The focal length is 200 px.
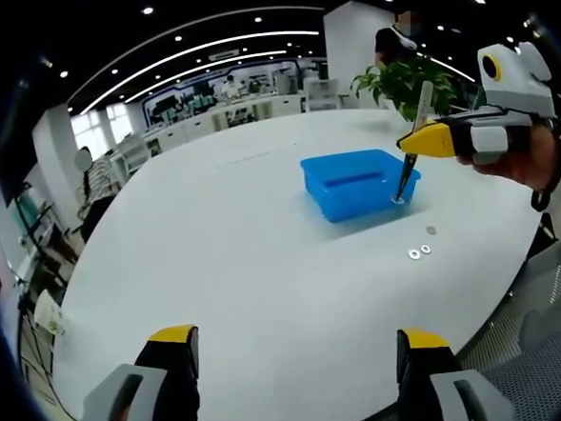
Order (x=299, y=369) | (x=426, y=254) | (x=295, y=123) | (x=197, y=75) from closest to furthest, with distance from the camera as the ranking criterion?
1. (x=299, y=369)
2. (x=426, y=254)
3. (x=295, y=123)
4. (x=197, y=75)

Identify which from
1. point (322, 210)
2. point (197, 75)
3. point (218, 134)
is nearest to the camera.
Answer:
point (322, 210)

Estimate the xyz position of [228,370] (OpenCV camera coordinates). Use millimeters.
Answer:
(-52, 141, 135)

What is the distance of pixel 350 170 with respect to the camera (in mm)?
348

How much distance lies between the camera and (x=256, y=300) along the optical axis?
0.193 m

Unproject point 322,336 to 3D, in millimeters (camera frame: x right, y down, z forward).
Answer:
(36, 112, 151)

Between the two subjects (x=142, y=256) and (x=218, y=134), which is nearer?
(x=142, y=256)

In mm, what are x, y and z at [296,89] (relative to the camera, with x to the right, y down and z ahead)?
(218, -2053, 2934)

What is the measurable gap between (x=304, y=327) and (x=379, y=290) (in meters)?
0.086

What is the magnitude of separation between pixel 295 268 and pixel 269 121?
892mm

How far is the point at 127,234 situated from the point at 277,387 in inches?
16.44

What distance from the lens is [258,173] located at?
1.434 feet

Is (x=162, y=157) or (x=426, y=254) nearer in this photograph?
(x=426, y=254)

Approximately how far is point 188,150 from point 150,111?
5.269 meters

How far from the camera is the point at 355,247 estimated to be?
8.99 inches

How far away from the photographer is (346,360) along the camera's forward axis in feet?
0.418

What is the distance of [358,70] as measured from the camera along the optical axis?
2417 mm

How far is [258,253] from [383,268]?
0.496 ft

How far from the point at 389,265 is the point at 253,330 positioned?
6.40 inches

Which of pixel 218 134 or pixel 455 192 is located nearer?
pixel 455 192

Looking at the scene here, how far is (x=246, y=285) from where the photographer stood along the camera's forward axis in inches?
8.30

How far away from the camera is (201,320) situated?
0.591 ft

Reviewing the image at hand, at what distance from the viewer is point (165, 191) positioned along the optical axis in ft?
1.551
